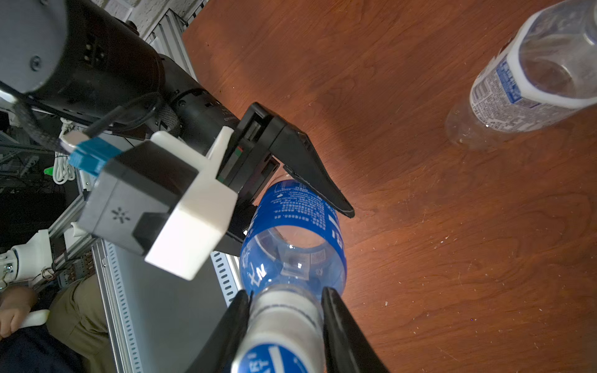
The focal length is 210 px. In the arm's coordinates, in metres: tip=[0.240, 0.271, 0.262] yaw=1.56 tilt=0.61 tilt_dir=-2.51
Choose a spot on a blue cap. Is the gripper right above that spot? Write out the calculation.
Blue cap: at (266, 358)
Where the gripper would land: (289, 302)
Error right in the image ≈ 0.007 m (measured in the arm's xy plane; from this camera angle, the point appears left of the landing spot)
Error up in the image ≈ 0.002 m
Image right, in the arm's axes = (cos(yaw), sin(yaw)) = (cos(1.56), sin(1.56)) = (0.011, 1.000)
Image up, in the arm's axes = (-sin(yaw), cos(yaw)) = (-1.000, 0.011)
Move = error right × image right + error up × image up = 0.007 × (0.011, 1.000) + 0.002 × (-1.000, 0.011) = (-0.002, 0.007) m
New position = tip + move = (0.240, 0.271) + (-0.002, 0.007) = (0.238, 0.278) m
Length of the move = √((-0.002)² + 0.007²) = 0.007 m
Lined up (within 0.02 m)? 0.007 < 0.02, so yes
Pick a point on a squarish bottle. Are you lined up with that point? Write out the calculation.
Squarish bottle: at (287, 336)
Where the gripper would land: (289, 302)
Error right in the image ≈ 0.010 m
Error up in the image ≈ 0.005 m (measured in the arm's xy plane; from this camera angle, the point appears below the landing spot)
Image right, in the arm's axes = (cos(yaw), sin(yaw)) = (cos(1.56), sin(1.56)) = (0.011, 1.000)
Image up, in the arm's axes = (-sin(yaw), cos(yaw)) = (-1.000, 0.011)
Move = error right × image right + error up × image up = 0.010 × (0.011, 1.000) + 0.005 × (-1.000, 0.011) = (-0.005, 0.010) m
New position = tip + move = (0.240, 0.271) + (-0.005, 0.010) = (0.235, 0.281) m
Length of the move = √((-0.005)² + 0.010²) = 0.011 m
Lined up (within 0.02 m)? 0.011 < 0.02, so yes
